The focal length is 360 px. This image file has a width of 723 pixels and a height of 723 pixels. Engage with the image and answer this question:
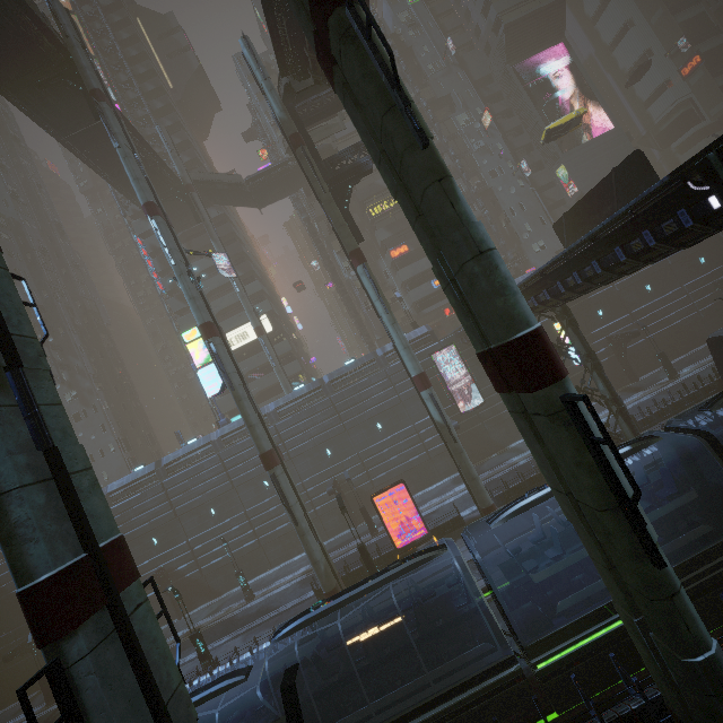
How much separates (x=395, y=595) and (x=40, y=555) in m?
17.8

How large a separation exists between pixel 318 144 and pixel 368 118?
39548mm

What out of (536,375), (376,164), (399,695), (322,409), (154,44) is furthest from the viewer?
(154,44)

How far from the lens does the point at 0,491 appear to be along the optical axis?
22.5 ft

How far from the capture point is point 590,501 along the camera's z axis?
700 cm

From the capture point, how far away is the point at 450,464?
34.6 m

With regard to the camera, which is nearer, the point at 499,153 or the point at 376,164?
the point at 376,164

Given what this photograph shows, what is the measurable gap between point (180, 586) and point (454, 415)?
3036cm

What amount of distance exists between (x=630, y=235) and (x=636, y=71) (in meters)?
56.4

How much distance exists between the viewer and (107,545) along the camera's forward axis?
8219 mm

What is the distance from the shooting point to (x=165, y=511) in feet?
113

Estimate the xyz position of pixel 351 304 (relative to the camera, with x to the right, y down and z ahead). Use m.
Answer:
(-1.29, -7.69, 48.75)

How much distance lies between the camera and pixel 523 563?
452 inches

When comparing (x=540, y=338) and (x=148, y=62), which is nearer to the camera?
(x=540, y=338)

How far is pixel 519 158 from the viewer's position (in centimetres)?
5203

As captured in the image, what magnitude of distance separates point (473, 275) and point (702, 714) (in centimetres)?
941

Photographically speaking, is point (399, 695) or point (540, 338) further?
point (399, 695)

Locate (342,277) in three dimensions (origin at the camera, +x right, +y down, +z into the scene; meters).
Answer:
(-2.62, -11.85, 50.91)

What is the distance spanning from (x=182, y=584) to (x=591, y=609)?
117 feet

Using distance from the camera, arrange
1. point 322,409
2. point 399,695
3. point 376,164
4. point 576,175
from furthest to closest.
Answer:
point 576,175 → point 322,409 → point 399,695 → point 376,164

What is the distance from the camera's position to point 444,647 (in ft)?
39.9

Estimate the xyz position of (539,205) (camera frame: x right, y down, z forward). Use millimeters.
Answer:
(24471, -21519, 49719)

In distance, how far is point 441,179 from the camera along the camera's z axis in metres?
7.39
